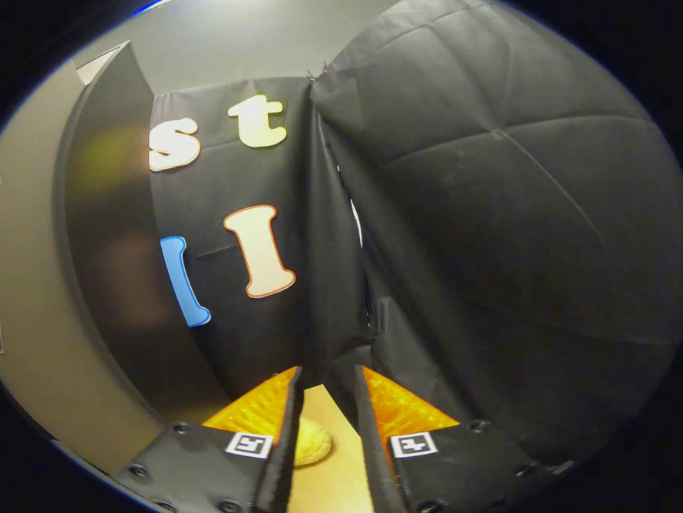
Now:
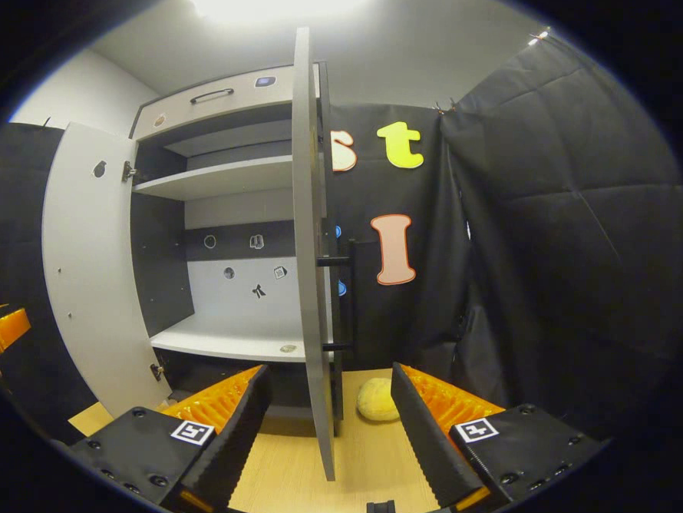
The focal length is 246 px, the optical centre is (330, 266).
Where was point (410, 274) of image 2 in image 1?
[288, 278]
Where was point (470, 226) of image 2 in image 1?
[354, 204]
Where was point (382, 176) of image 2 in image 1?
[234, 162]
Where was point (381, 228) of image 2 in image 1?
[237, 228]
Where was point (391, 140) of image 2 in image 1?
[246, 117]
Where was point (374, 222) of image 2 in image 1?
[228, 222]
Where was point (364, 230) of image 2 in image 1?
[218, 235]
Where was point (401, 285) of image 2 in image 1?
[280, 293]
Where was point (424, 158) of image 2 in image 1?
[288, 131]
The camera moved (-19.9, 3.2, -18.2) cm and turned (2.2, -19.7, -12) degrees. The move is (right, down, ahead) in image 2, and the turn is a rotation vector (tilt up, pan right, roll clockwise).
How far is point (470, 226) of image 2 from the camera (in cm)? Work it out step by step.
Match in image 1: (354, 204)
Lens distortion: too large to triangulate
Depth by eye ≈ 90.4 cm
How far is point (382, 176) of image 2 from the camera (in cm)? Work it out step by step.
Match in image 1: (234, 162)
Lens distortion: too large to triangulate
Depth by eye ≈ 96.4 cm
